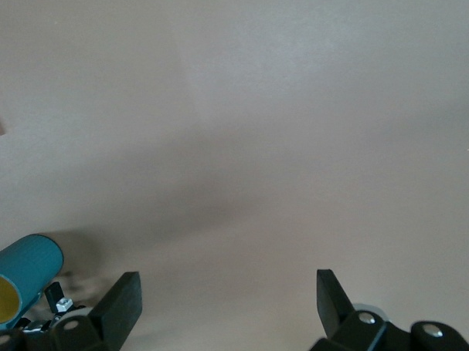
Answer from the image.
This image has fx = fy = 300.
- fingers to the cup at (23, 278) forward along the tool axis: 210 mm
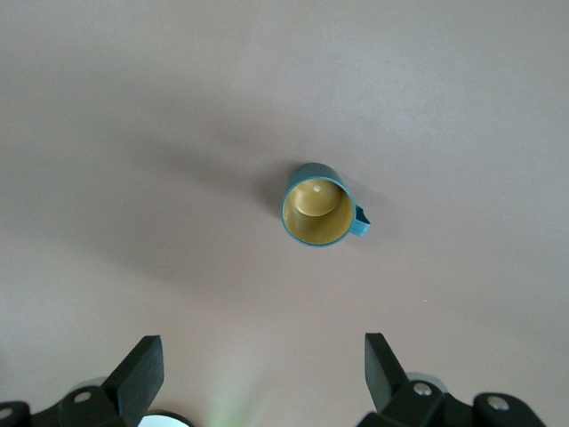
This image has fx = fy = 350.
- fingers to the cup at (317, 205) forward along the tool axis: 305 mm
